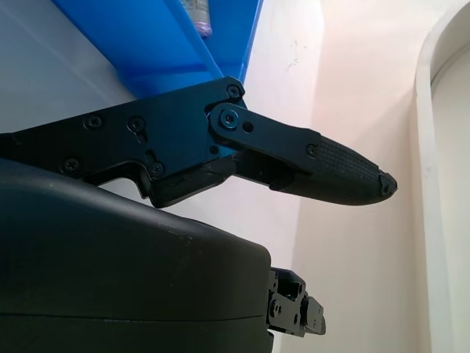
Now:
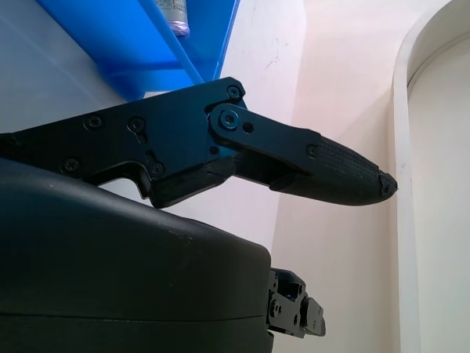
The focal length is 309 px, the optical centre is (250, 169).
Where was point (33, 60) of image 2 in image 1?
[55, 64]
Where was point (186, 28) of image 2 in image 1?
[208, 29]
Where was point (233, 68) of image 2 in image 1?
[254, 71]
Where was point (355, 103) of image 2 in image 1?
[375, 105]
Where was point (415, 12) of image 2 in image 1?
[437, 11]
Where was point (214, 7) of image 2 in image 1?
[236, 7]
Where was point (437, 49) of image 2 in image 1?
[461, 47]
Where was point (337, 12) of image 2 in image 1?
[355, 13]
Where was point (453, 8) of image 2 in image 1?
out of view
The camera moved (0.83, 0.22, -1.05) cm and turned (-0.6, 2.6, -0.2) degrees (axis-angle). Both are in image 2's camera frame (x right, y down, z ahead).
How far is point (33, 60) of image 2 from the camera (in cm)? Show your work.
In image 1: (55, 64)
Lens distortion: small
With the camera's turn undone = (55, 64) rotated by (0.6, -2.6, 0.2) degrees = (34, 56)
Shift in y = 56 - 60 = -4 px, too small to triangulate
Estimated depth ~ 16.8 cm
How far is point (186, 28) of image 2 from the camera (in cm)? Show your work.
In image 1: (208, 29)
Lens distortion: small
With the camera's turn undone = (208, 29) rotated by (0.6, -2.6, 0.2) degrees = (194, 24)
Shift in x = 194 - 186 = 8 px, too small to triangulate
Estimated depth ~ 21.7 cm
